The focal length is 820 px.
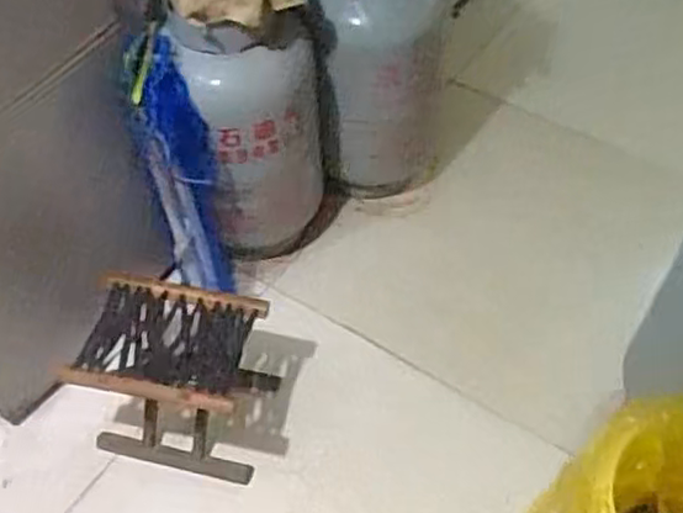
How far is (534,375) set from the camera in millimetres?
1720

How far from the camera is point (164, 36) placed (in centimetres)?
137.0

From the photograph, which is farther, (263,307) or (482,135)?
(482,135)

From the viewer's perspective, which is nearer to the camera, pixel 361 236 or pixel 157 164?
pixel 157 164

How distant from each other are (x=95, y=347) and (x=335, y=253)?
625mm

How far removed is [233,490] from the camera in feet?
4.778

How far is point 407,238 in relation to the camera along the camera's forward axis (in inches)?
73.17

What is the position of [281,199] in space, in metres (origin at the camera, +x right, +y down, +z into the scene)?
(-0.117, -0.112, 1.596)

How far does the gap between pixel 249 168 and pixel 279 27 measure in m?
0.254

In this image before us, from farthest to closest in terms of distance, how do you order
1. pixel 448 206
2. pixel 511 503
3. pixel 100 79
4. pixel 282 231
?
1. pixel 448 206
2. pixel 282 231
3. pixel 511 503
4. pixel 100 79

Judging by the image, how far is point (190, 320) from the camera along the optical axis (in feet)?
4.569

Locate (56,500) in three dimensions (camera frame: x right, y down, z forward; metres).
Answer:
(-0.520, 0.444, 1.465)

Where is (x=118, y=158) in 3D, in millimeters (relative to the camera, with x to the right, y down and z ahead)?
(-390, -172, 1412)

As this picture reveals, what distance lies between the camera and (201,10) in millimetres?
1312

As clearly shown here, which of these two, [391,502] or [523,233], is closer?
[391,502]

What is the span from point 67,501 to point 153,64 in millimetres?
799

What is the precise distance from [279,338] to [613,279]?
73.1 centimetres

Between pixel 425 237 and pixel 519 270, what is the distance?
0.220 meters

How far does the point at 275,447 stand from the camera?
1501 mm

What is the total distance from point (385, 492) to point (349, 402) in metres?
0.199

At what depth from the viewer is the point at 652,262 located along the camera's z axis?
1769 mm

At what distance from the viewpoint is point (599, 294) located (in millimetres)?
1779

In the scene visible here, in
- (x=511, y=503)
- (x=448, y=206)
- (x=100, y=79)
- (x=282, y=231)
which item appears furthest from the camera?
(x=448, y=206)
